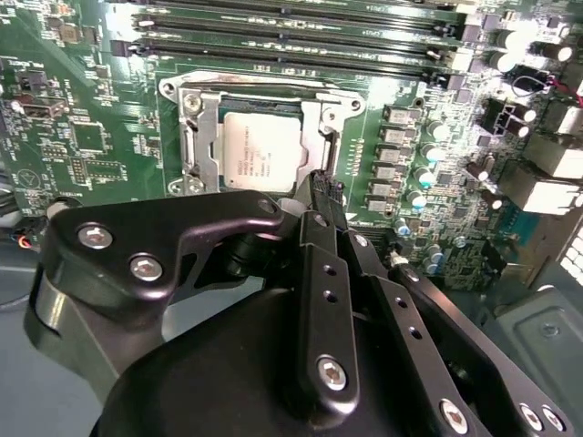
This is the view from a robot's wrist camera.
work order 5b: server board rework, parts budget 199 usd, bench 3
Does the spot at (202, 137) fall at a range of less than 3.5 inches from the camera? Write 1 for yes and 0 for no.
0
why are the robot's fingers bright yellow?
they're not yellow, they're black
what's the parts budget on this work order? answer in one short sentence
the parts budget is 199 usd.
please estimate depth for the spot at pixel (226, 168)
The depth is 7.6 inches.
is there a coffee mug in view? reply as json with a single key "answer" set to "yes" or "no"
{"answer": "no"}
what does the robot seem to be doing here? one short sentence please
it seems to be working around the cpu socket on a computer motherboard.
